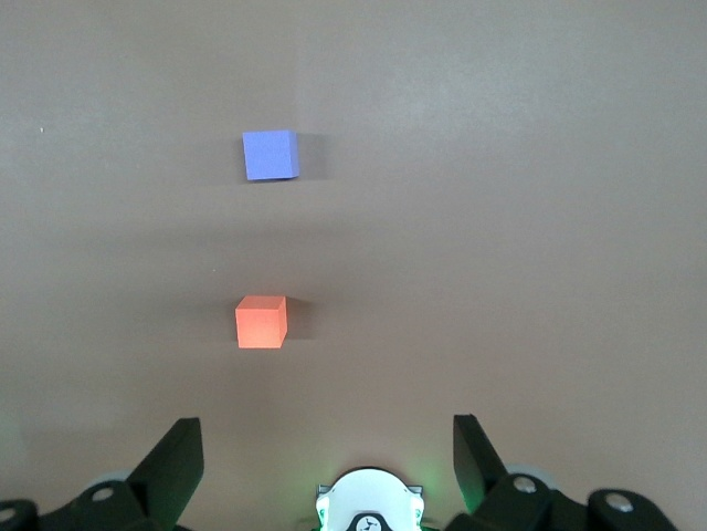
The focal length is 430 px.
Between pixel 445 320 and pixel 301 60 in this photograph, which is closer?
pixel 301 60

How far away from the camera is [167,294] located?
665 mm

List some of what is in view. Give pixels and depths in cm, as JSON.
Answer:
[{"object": "orange block", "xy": [261, 323], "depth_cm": 61.0}, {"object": "purple block", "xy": [271, 155], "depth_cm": 54.8}]

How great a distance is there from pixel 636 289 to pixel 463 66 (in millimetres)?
416

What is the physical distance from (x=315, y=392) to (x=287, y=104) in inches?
17.51

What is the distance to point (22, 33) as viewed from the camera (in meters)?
0.572

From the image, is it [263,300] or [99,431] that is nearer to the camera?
[263,300]

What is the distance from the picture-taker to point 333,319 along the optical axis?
66.7 cm

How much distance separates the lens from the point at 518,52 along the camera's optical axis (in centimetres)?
55.9

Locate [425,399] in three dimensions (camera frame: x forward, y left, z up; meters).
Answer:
(0.699, -0.114, -0.217)

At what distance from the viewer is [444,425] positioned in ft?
2.331

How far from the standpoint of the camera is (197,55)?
0.573m

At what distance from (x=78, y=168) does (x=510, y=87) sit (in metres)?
0.621

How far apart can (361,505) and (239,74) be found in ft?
2.194

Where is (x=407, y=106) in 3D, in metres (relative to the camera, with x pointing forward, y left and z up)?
(0.582, -0.069, 0.219)

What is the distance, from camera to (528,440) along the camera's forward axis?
2.341 ft

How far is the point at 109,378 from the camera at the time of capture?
708 millimetres

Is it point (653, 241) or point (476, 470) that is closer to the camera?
point (476, 470)
